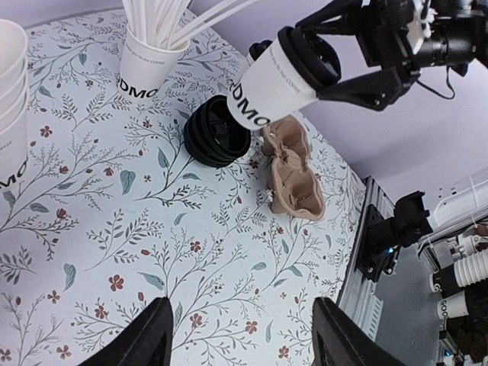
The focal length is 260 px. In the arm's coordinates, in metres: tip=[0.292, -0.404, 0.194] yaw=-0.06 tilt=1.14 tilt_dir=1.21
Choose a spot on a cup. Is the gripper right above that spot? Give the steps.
Cup: pixel (146, 65)
Going straight down, the gripper lands at: (142, 319)
Gap right in the picture ≈ -0.073 m
Gap up in the picture ≈ 0.270 m
Picture right, in the arm's axes = (cos(yaw), sin(yaw)) = (cos(-0.06), sin(-0.06)) = (0.998, -0.060)
Picture up, in the arm's axes = (-sin(yaw), cos(yaw)) = (0.060, 0.998)
Move = gap right * picture right + gap up * picture up = -0.073 * (0.998, -0.060) + 0.270 * (0.060, 0.998) = (-0.057, 0.274) m
Goal = tip + move = (0.292, -0.404) + (-0.057, 0.274) = (0.235, -0.130) m
Length of the move = sqrt((-0.057)^2 + 0.274^2) = 0.280 m
Lined up (within 0.02 m)? 0.280 >= 0.02, so no
